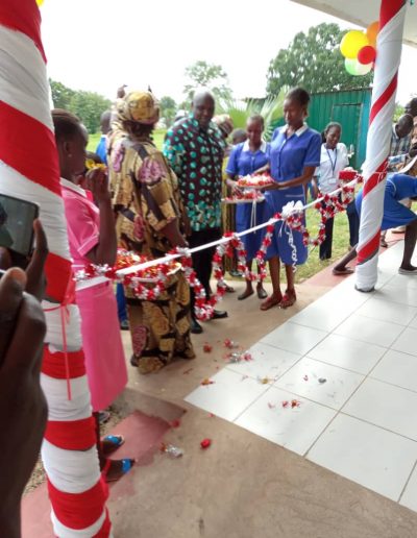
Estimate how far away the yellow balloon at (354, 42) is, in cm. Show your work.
Edge pixels: (354, 29), (354, 58)
Real span ≈ 29.3 cm
Apparent span = 58 − 29 = 29 px
Focal length ≈ 400 px
Depth = focal length × real span / apparent span = 400 × 29.3 / 29 = 404.1 cm
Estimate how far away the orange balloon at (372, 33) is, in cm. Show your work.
Edge pixels: (376, 20), (372, 45)
Real span ≈ 25.1 cm
Apparent span = √((376 − 372)² + (45 − 20)²) = 25 px
Depth = focal length × real span / apparent span = 400 × 25.1 / 25 = 401.6 cm
